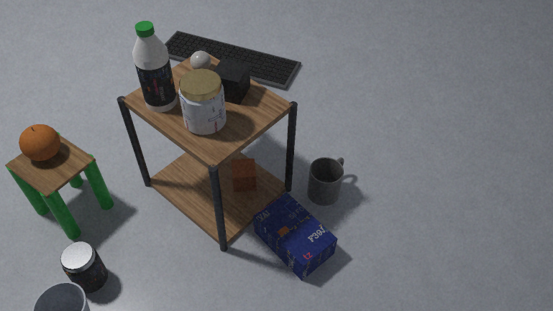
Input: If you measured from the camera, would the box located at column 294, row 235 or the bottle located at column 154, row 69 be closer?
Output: The bottle
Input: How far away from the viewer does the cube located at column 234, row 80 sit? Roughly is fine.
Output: About 84 cm
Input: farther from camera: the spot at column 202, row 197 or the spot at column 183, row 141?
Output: The spot at column 202, row 197
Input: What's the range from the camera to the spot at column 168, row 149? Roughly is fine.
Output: About 117 cm
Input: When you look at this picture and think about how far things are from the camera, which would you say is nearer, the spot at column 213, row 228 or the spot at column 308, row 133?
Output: The spot at column 213, row 228
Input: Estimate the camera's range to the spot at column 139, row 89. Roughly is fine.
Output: About 90 cm
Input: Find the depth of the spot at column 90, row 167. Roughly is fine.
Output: About 93 cm
